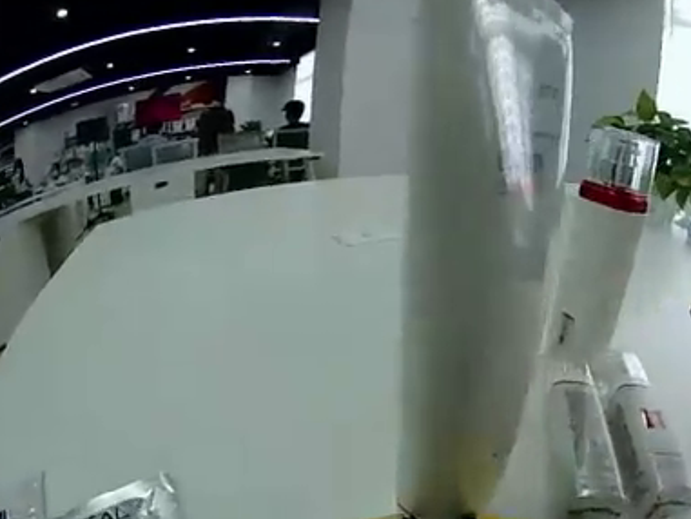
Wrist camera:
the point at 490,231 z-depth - 7.5 cm
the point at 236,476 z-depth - 16.0 cm
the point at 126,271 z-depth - 45.8 cm
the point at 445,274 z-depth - 7.9 cm
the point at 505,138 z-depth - 7.1 cm
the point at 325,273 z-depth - 39.8 cm
